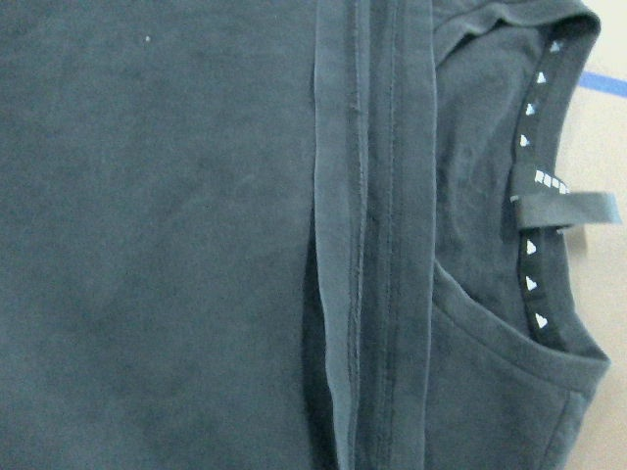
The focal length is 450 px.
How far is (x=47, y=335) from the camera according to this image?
0.637ft

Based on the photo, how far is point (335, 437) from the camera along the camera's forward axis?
0.205 meters

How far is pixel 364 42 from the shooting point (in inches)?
9.44

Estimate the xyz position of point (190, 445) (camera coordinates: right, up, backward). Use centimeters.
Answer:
(-5.3, -9.1, -19.5)

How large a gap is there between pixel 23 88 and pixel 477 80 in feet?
0.748

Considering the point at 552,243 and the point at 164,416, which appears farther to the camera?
the point at 552,243

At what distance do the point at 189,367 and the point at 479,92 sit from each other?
0.199m

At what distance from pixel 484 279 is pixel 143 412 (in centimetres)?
17.1

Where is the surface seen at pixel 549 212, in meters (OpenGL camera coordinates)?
(0.118, 0.010, -0.227)

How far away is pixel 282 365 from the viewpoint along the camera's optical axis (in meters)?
0.207

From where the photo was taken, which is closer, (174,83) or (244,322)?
(244,322)

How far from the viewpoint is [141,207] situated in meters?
0.210

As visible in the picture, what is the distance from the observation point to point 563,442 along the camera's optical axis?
0.208m

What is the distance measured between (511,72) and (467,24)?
3.5cm

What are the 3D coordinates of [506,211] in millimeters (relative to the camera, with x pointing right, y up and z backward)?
(99, 11, -234)

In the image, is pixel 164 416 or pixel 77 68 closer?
pixel 164 416

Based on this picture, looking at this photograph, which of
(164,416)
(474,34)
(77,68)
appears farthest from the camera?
(474,34)

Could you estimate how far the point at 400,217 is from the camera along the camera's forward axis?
0.730 ft

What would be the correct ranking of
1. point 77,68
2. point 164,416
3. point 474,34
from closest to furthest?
point 164,416 → point 77,68 → point 474,34

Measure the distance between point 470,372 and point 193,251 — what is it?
14.2cm

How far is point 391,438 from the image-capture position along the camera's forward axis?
8.07 inches

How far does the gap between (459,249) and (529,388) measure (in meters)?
0.072

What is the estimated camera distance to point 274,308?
8.28 inches
